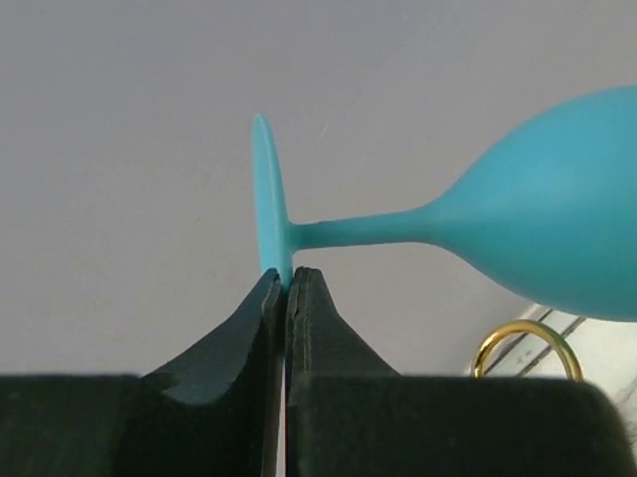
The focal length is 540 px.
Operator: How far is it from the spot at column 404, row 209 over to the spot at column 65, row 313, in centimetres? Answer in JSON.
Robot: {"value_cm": 23.8}
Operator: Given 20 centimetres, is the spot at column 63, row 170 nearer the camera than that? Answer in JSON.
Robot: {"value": false}
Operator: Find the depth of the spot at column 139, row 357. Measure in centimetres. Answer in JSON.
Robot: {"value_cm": 40.2}
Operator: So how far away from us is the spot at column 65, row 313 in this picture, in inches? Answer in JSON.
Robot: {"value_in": 14.0}
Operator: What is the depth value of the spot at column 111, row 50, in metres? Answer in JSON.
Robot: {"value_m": 0.253}
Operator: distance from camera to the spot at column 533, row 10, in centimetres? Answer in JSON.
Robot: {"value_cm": 29.1}
